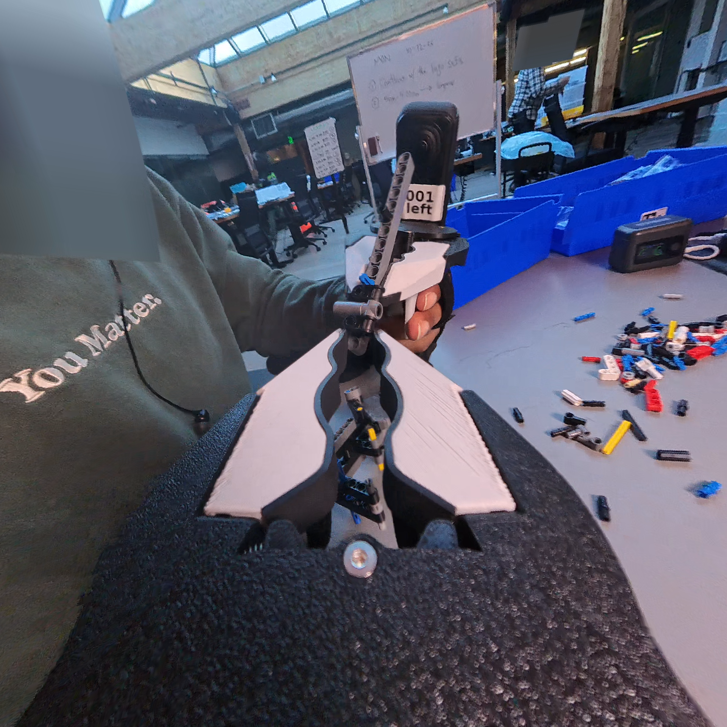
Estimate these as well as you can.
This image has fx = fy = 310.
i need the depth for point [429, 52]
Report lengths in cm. 190.3 cm
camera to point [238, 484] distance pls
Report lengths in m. 0.068 m
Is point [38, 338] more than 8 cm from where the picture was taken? yep
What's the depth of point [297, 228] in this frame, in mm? 4729 mm
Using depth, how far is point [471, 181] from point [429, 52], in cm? 333.2 cm
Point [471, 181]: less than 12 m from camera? yep
